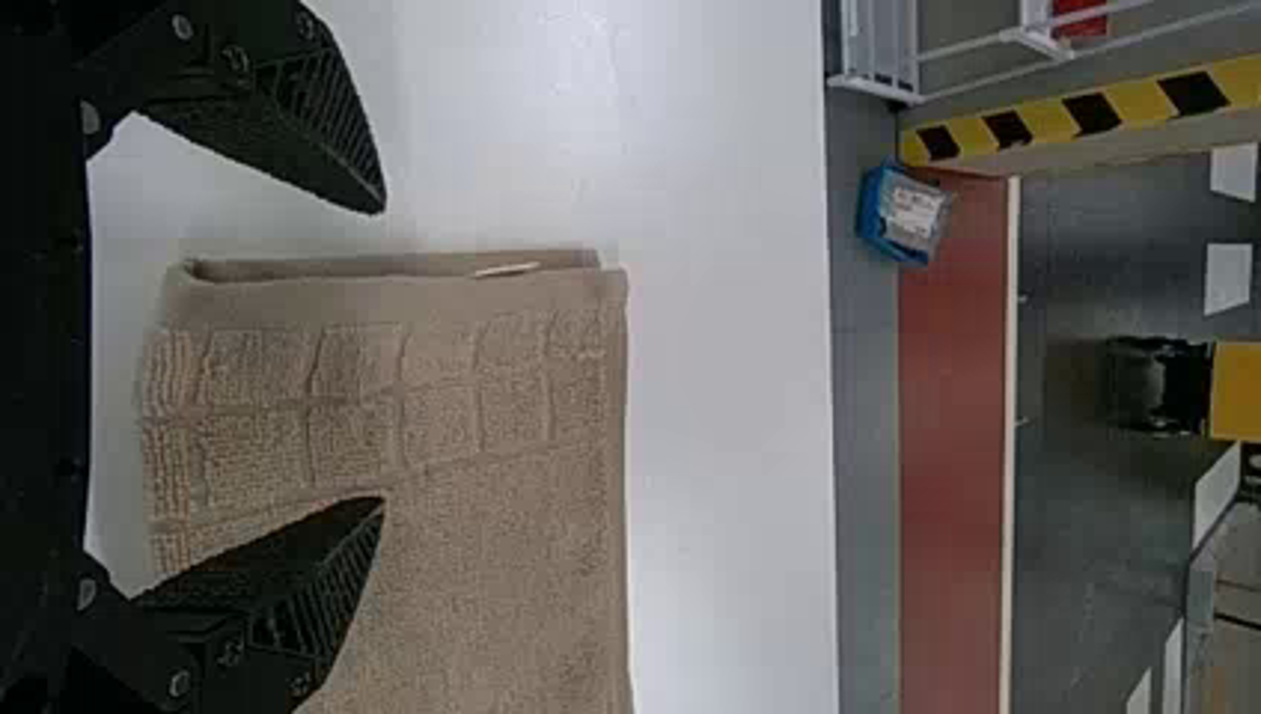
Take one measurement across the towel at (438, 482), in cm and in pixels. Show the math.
Real span ≈ 17.5 cm
Opposite edges: (147, 485), (623, 481)
Span in pixels = √((623 − 147)² + (485 − 481)²) = 476 px
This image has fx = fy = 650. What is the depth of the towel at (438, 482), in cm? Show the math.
Distance = focal length × real span / span in pixels = 650 × 17.5 / 476 = 23.9 cm
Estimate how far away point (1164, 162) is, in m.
4.041
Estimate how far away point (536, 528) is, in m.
0.271
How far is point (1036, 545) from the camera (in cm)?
293.6
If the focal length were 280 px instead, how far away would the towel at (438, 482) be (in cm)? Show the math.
Distance = focal length × real span / span in pixels = 280 × 17.5 / 476 = 10.3 cm
